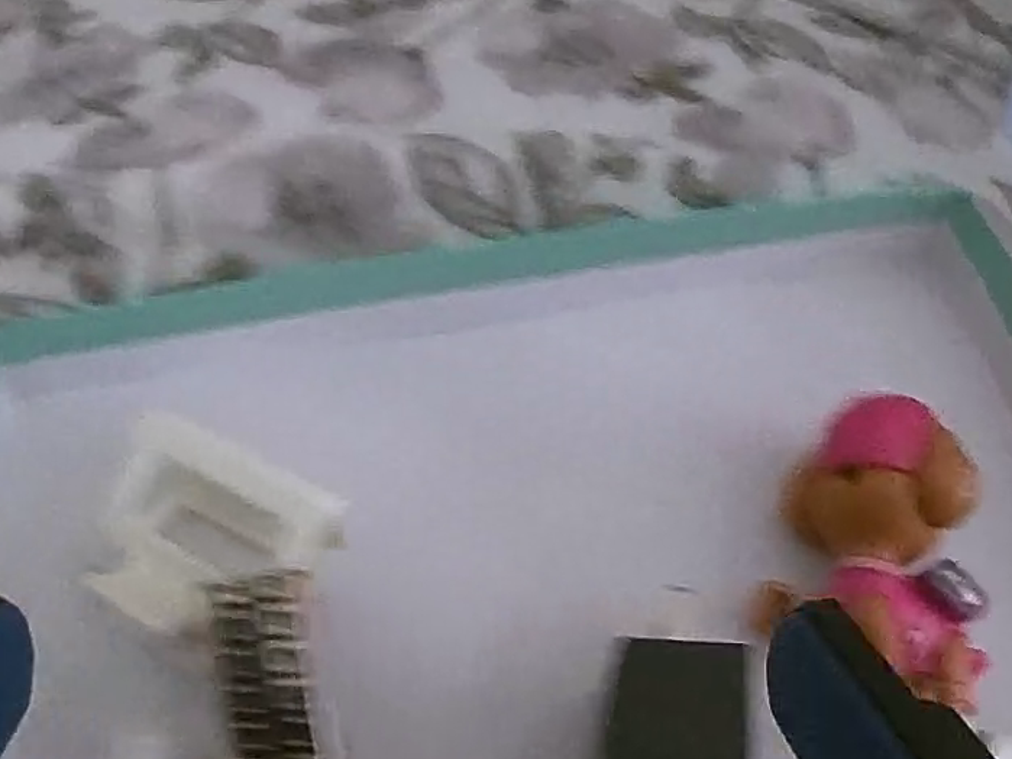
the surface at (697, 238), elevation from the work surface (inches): 0.9
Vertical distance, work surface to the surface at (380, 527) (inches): 0.0
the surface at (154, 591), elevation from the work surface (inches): 1.0
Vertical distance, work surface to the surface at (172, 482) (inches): 1.1
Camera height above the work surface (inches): 7.8
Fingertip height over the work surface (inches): 2.8
